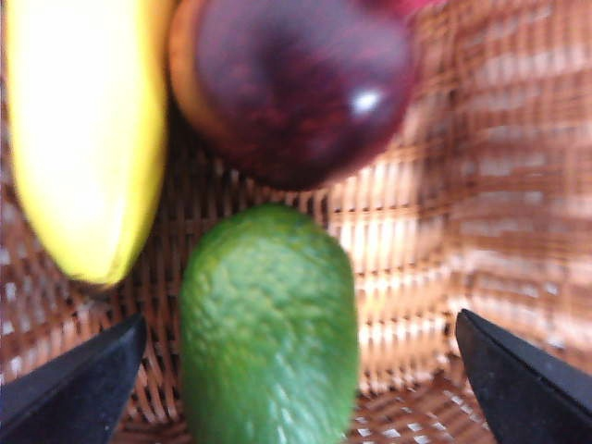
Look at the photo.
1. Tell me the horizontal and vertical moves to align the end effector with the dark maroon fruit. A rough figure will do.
Left 2 mm and up 67 mm.
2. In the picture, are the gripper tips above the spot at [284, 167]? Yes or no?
No.
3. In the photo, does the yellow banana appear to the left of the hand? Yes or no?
Yes.
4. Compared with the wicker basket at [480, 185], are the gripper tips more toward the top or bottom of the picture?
Bottom.
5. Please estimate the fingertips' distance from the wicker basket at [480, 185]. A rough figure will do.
80 mm.
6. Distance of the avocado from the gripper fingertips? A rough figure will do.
23 mm.
